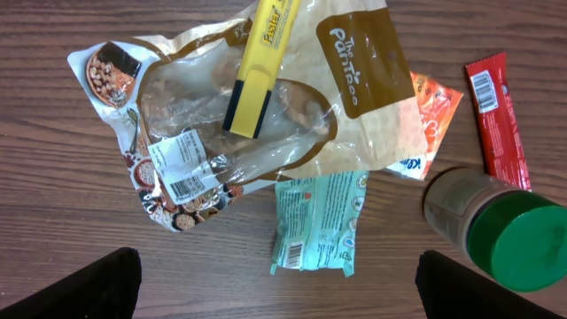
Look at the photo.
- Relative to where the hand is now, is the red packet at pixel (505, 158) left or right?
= right
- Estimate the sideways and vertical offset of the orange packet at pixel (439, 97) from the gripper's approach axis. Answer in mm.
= 119 right, then 23 up
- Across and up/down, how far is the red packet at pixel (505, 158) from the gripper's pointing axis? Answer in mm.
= 194 right, then 31 down
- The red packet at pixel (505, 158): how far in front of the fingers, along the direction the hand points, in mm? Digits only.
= 155
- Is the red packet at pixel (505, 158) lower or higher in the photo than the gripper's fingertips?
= higher
